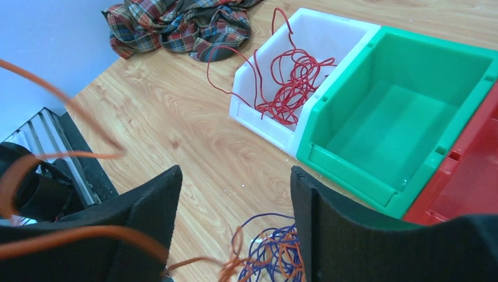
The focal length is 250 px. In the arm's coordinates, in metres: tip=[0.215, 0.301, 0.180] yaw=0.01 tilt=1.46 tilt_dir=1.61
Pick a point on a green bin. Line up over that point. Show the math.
Green bin: pixel (352, 176)
Spot straight below the gripper: (286, 237)
Error right in the image ≈ 0.078 m
Error up in the image ≈ 0.045 m
Image right, in the arm's axes = (cos(yaw), sin(yaw)) = (cos(0.01), sin(0.01)) = (1.000, 0.010)
Image up, in the arm's axes = (-sin(yaw), cos(yaw)) = (-0.010, 1.000)
Move = error right × image right + error up × image up = 0.078 × (1.000, 0.010) + 0.045 × (-0.010, 1.000) = (0.078, 0.046) m
New position = tip + move = (0.215, 0.301) + (0.078, 0.046) = (0.293, 0.347) m
Distance to move = √(0.078² + 0.046²) = 0.091 m
Already lined up (within 0.02 m)? 0.091 ≥ 0.02, so no
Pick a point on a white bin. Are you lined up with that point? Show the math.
White bin: pixel (264, 126)
Spot straight below the gripper: (286, 237)
Error right in the image ≈ -0.009 m
Error up in the image ≈ 0.128 m
Image right, in the arm's axes = (cos(yaw), sin(yaw)) = (cos(0.01), sin(0.01)) = (1.000, 0.010)
Image up, in the arm's axes = (-sin(yaw), cos(yaw)) = (-0.010, 1.000)
Move = error right × image right + error up × image up = -0.009 × (1.000, 0.010) + 0.128 × (-0.010, 1.000) = (-0.010, 0.128) m
New position = tip + move = (0.215, 0.301) + (-0.010, 0.128) = (0.205, 0.429) m
Distance to move = √((-0.010)² + 0.128²) = 0.128 m
Lined up (within 0.02 m)? 0.128 ≥ 0.02, so no
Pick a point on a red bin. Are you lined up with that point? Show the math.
Red bin: pixel (470, 194)
Spot straight below the gripper: (286, 237)
Error right in the image ≈ 0.188 m
Error up in the image ≈ 0.027 m
Image right, in the arm's axes = (cos(yaw), sin(yaw)) = (cos(0.01), sin(0.01)) = (1.000, 0.010)
Image up, in the arm's axes = (-sin(yaw), cos(yaw)) = (-0.010, 1.000)
Move = error right × image right + error up × image up = 0.188 × (1.000, 0.010) + 0.027 × (-0.010, 1.000) = (0.188, 0.029) m
New position = tip + move = (0.215, 0.301) + (0.188, 0.029) = (0.403, 0.330) m
Distance to move = √(0.188² + 0.029²) = 0.190 m
Lined up (within 0.02 m)? 0.190 ≥ 0.02, so no
